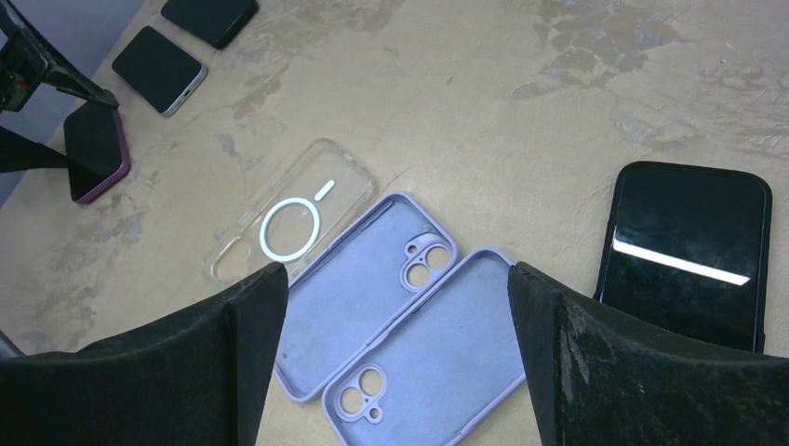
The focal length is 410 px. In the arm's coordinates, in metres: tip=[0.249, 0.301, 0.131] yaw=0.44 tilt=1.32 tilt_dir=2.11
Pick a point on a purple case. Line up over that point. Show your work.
Purple case: pixel (352, 292)
Spot straight below the gripper: (463, 325)
Offset right in the image ≈ -0.077 m
Offset up in the image ≈ 0.027 m
Image right, in the arm's axes = (cos(yaw), sin(yaw)) = (cos(0.44), sin(0.44)) = (0.905, 0.426)
Image up, in the arm's axes = (-sin(yaw), cos(yaw)) = (-0.426, 0.905)
Move = offset right × image right + offset up × image up = -0.077 × (0.905, 0.426) + 0.027 × (-0.426, 0.905) = (-0.081, -0.008) m
Target = tip + move = (0.249, 0.301) + (-0.081, -0.008) = (0.168, 0.293) m
Length of the move = √((-0.081)² + (-0.008)²) = 0.081 m
Lined up already (within 0.02 m)? 0.081 ≥ 0.02, so no
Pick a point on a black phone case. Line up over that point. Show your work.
Black phone case: pixel (752, 177)
Spot straight below the gripper: (463, 325)
Offset right in the image ≈ 0.166 m
Offset up in the image ≈ 0.069 m
Image right, in the arm's axes = (cos(yaw), sin(yaw)) = (cos(0.44), sin(0.44)) = (0.905, 0.426)
Image up, in the arm's axes = (-sin(yaw), cos(yaw)) = (-0.426, 0.905)
Move = offset right × image right + offset up × image up = 0.166 × (0.905, 0.426) + 0.069 × (-0.426, 0.905) = (0.121, 0.133) m
Target = tip + move = (0.249, 0.301) + (0.121, 0.133) = (0.370, 0.434) m
Length of the move = √(0.121² + 0.133²) = 0.180 m
Lined up already (within 0.02 m)? 0.180 ≥ 0.02, so no
